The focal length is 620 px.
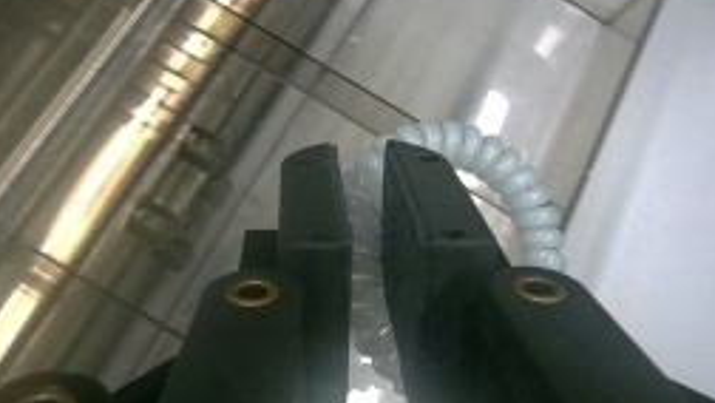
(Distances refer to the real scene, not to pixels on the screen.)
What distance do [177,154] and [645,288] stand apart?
181 mm

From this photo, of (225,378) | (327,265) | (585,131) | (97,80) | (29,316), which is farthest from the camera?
(585,131)

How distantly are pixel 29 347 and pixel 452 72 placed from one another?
7.38 inches

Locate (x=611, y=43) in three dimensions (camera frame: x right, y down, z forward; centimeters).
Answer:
(10.8, -6.7, 26.9)

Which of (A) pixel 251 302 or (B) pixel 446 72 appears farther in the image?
(B) pixel 446 72

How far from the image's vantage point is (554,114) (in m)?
0.254

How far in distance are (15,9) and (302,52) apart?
0.380 ft

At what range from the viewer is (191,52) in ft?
0.790

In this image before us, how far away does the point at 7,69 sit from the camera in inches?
9.00

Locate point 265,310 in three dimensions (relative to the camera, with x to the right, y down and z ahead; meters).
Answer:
(-0.011, 0.013, 0.072)

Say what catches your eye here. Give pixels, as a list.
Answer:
- white coiled hair tie (509, 191)
- clear box (69, 123)

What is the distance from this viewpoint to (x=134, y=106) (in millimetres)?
230

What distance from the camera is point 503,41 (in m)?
0.262

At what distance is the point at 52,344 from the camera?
7.84 inches

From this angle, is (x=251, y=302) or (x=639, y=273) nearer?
(x=251, y=302)

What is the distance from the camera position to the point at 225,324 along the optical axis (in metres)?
0.069

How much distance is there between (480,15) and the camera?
0.265m
